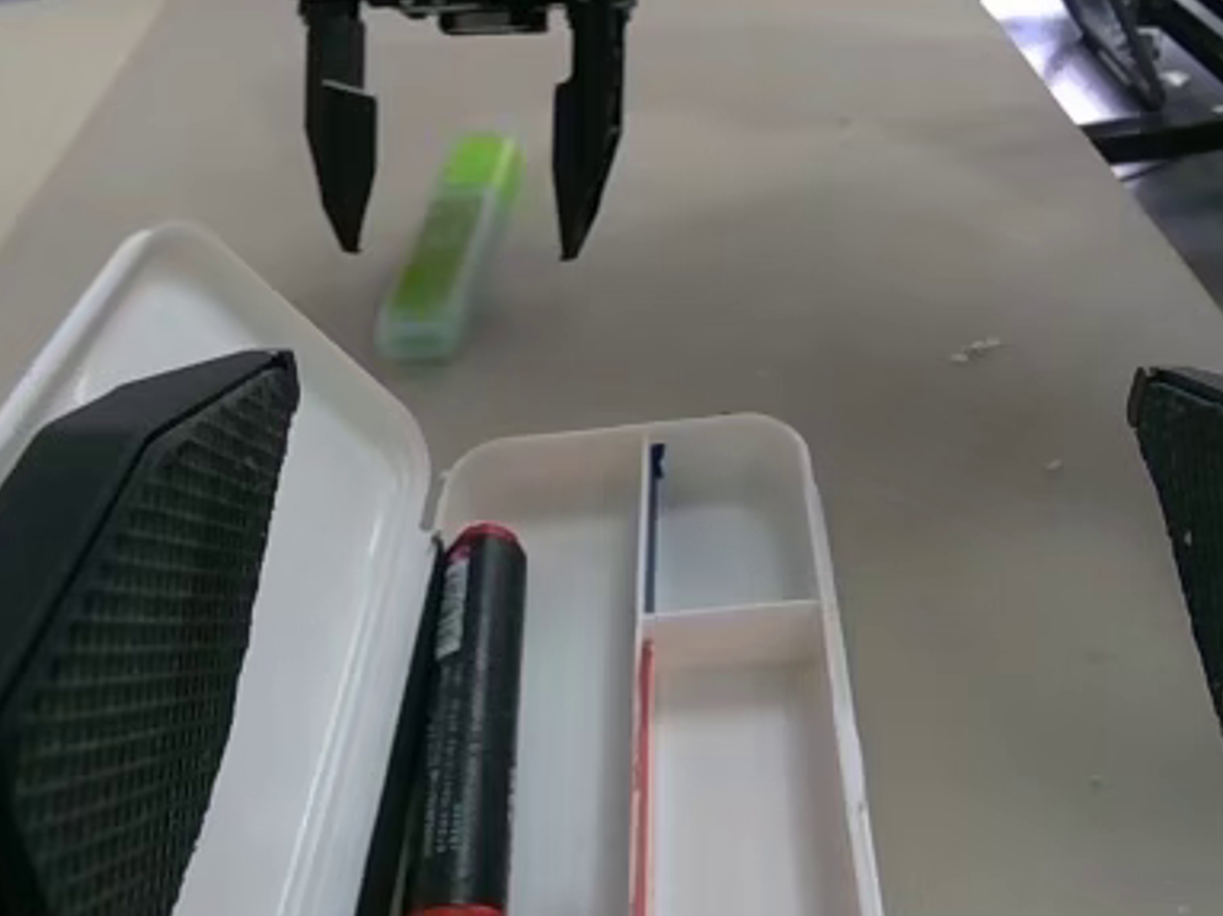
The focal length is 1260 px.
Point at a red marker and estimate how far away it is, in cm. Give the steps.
Location: (455, 904)
Opposite edges: (420, 800), (512, 808)
Size in pixels = √((512 − 420)² + (808 − 800)²) = 92 px
Real size ≈ 1.7 cm
Depth = focal length × real size / size in pixels = 1260 × 1.7 / 92 = 23.3 cm
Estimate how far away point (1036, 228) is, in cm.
38.1
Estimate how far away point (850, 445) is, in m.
0.307
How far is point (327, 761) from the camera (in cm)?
22.1
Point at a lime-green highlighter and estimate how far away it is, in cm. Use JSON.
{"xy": [426, 314], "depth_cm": 37.7}
